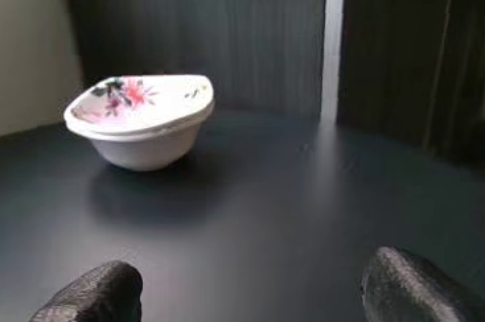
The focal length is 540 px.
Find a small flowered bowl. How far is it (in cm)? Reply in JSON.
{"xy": [139, 112], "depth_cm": 53.7}
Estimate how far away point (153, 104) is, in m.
0.538
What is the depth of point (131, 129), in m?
0.433
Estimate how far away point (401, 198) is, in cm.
39.3
